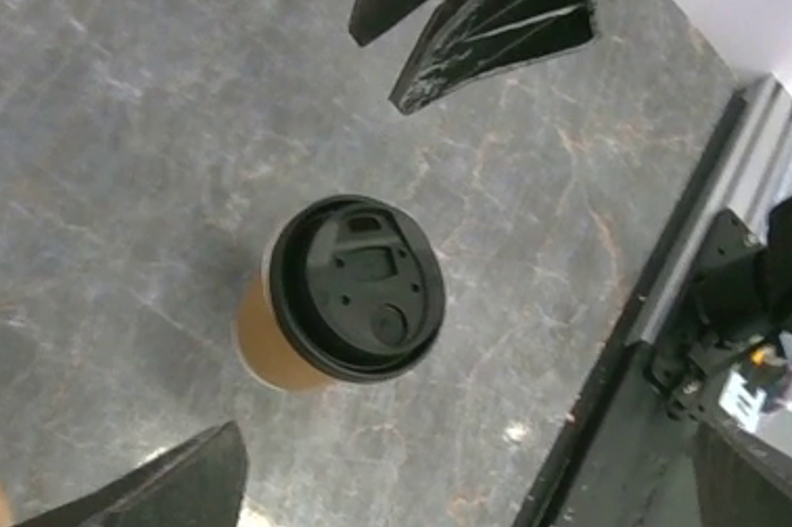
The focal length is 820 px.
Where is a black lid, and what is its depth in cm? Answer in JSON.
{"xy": [354, 270], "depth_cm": 36.1}
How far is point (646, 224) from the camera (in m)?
0.66
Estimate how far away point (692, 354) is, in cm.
62.3
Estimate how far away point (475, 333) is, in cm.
53.2
